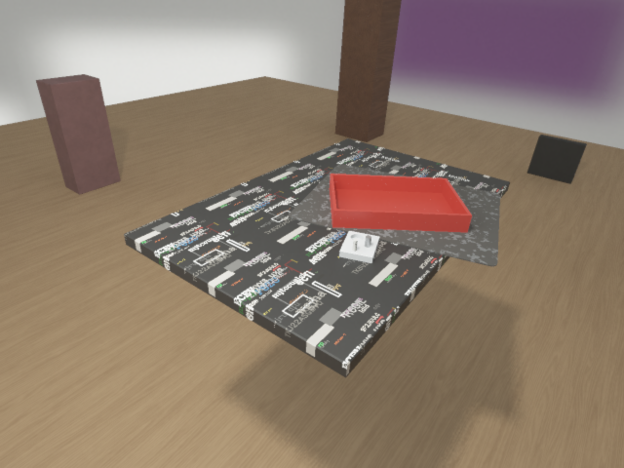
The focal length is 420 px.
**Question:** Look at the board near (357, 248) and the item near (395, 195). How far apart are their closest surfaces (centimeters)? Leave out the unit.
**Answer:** 2.9

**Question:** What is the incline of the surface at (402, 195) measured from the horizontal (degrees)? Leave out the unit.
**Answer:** 2

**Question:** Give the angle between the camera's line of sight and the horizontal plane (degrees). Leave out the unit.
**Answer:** 31

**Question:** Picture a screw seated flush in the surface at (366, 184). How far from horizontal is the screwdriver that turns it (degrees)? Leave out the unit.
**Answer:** 2

